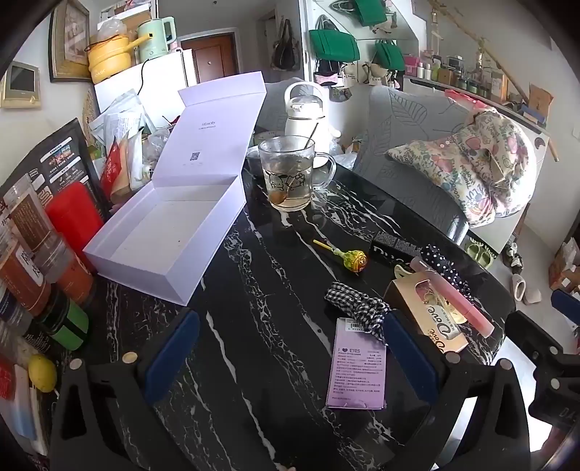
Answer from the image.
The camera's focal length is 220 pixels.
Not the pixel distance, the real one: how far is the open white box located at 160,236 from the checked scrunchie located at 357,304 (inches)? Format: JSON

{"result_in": 13.2}

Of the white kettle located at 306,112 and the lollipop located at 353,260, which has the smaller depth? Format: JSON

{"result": "lollipop"}

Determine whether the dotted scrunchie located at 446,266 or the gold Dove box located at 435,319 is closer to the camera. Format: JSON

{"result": "gold Dove box"}

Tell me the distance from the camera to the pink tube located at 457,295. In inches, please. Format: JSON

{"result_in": 7.3}

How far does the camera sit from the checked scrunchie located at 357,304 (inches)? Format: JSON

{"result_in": 7.9}

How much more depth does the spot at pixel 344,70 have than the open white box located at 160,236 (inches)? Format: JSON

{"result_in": 48.1}

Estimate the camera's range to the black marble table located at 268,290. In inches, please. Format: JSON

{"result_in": 10.2}

